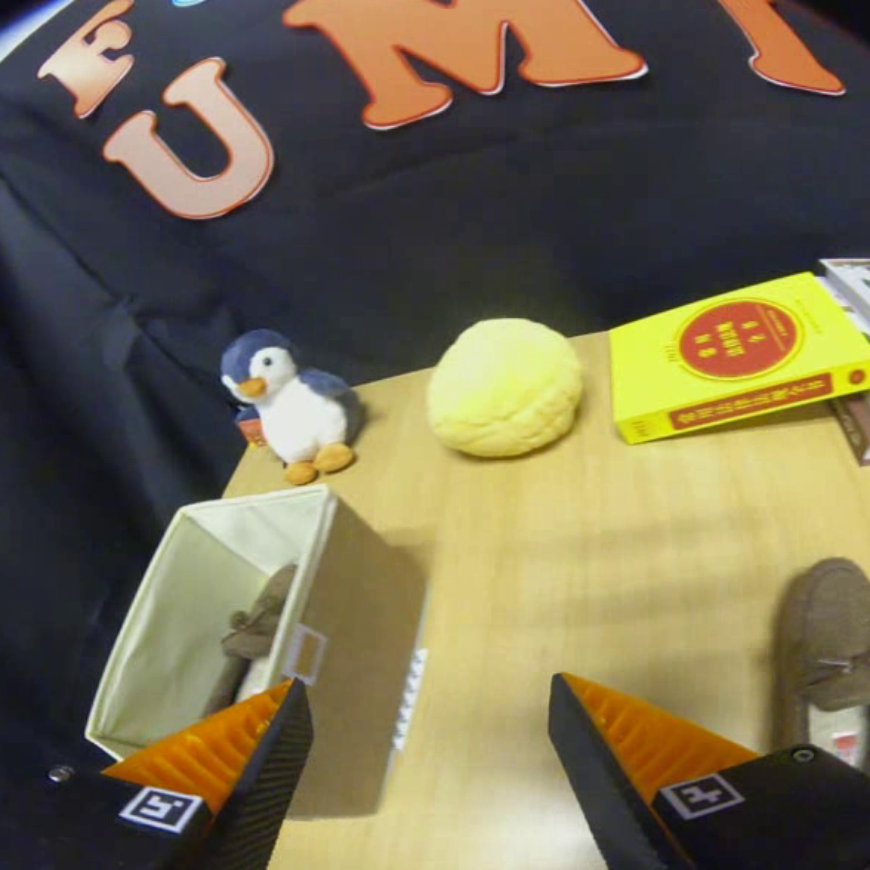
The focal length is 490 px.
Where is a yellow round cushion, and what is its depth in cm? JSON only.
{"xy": [506, 379], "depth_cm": 44.7}
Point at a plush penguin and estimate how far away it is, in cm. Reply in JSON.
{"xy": [302, 401], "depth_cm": 59.0}
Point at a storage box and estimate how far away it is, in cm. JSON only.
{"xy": [237, 539], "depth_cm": 44.5}
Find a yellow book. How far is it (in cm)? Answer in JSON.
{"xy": [749, 354], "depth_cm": 37.6}
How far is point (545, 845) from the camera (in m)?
0.252
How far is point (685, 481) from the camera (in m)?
0.409
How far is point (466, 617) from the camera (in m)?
0.420
